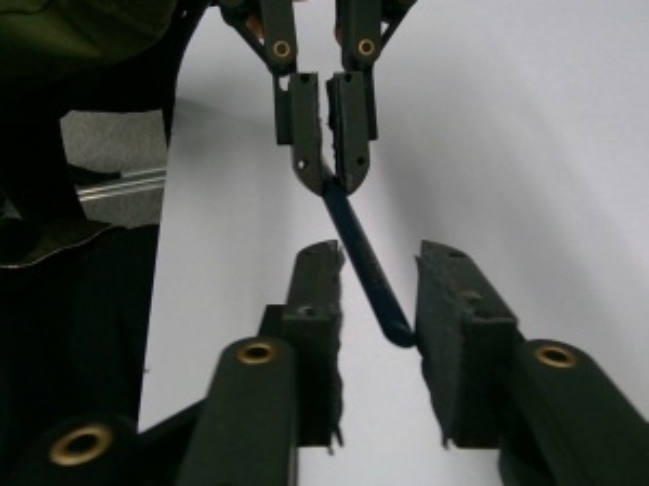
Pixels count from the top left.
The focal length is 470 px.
<question>is the surface at x=554, y=124 nearer to camera compared to the surface at x=206, y=50</question>
<answer>Yes</answer>
<question>Please tell me the depth of the surface at x=319, y=212 as seen from the camera. I need it in mm.</question>
<answer>307 mm</answer>
<question>The surface at x=275, y=273 vs the surface at x=284, y=333, which is nearer the lens?</question>
<answer>The surface at x=284, y=333</answer>
<question>Using depth, how far is the surface at x=137, y=320 from the surface at x=554, y=124 in mm?</question>
<answer>340 mm</answer>
<question>Between the surface at x=319, y=212 and the surface at x=626, y=100, how far is it in mm?</question>
<answer>237 mm</answer>
<question>Report the depth value at the surface at x=137, y=320. I need it in mm.</question>
<answer>362 mm</answer>
<question>i need the depth for the surface at x=626, y=100
I need it in mm.</question>
<answer>332 mm</answer>
